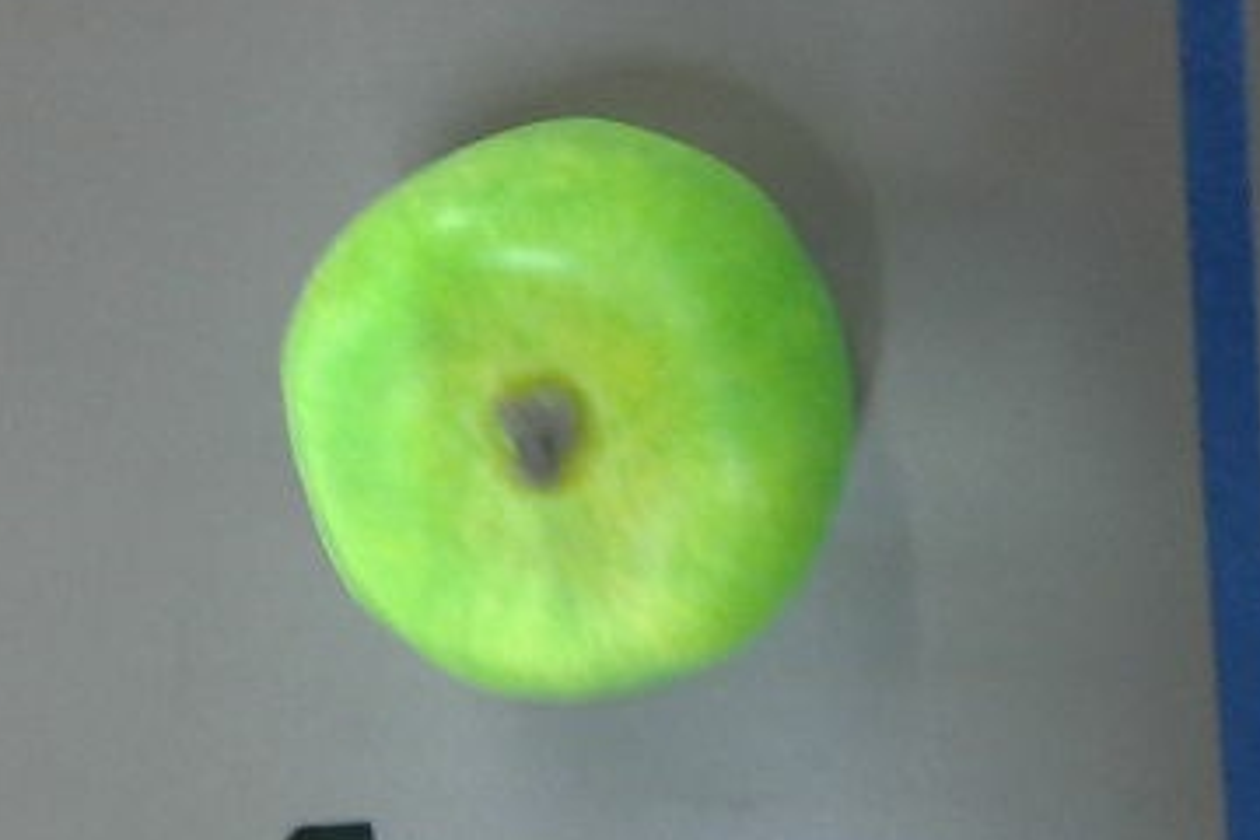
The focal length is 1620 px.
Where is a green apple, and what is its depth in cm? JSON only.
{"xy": [568, 376], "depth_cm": 21.6}
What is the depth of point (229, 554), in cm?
25.9
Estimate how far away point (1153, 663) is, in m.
0.243
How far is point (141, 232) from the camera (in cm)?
25.1
